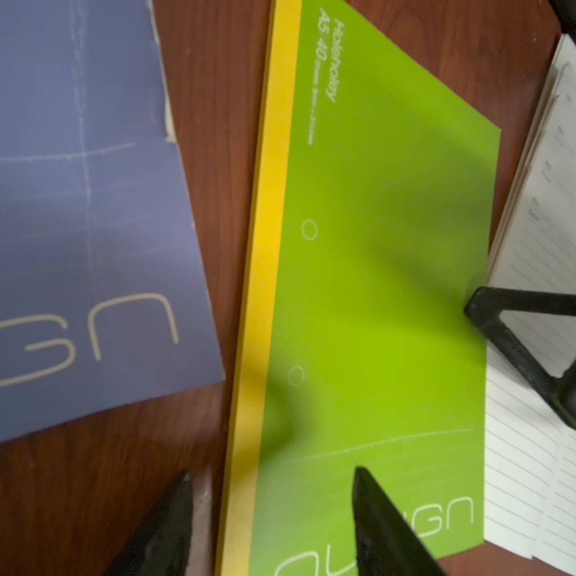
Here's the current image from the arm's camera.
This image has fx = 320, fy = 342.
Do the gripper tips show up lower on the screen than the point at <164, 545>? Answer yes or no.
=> no
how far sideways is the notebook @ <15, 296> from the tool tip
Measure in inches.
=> 2.3 in to the left
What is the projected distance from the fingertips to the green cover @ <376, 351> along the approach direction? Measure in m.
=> roughly 0.052 m
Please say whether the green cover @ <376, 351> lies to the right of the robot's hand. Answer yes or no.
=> yes
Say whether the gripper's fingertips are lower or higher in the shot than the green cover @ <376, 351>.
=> lower
